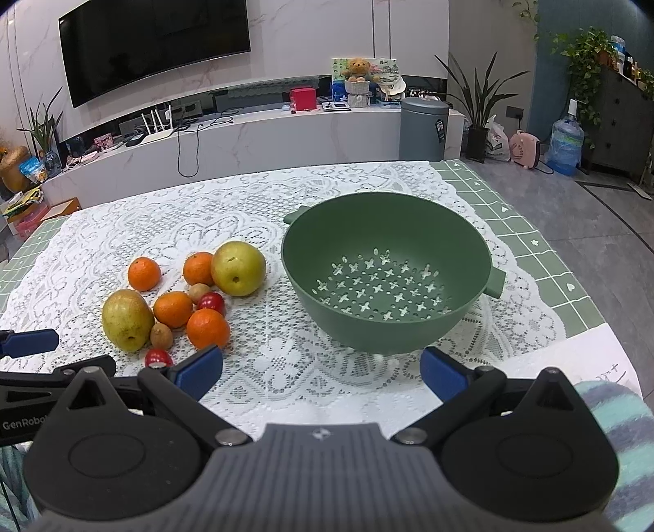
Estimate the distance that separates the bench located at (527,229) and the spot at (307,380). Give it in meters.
0.425 m.
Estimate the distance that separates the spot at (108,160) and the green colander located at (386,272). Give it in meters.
1.854 m.
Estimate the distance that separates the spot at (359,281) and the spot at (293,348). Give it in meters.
0.117 m.
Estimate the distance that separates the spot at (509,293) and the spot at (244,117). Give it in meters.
1.647 m.
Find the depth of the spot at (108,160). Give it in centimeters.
142.2 cm.
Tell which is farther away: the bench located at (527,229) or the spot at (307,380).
The bench located at (527,229).
